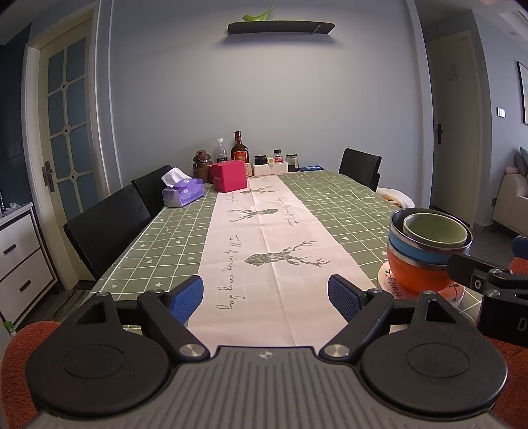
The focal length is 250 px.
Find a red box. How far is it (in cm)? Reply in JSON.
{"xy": [230, 178], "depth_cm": 104.2}
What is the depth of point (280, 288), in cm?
39.3
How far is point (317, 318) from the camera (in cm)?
32.1
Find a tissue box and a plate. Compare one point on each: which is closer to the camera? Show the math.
Tissue box: at (187, 189), depth: about 91.8 cm
Plate: at (453, 294), depth: about 27.4 cm
Compare the depths: 27.4 < 91.8
Closer to the camera: plate
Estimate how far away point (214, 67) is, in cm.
120.3
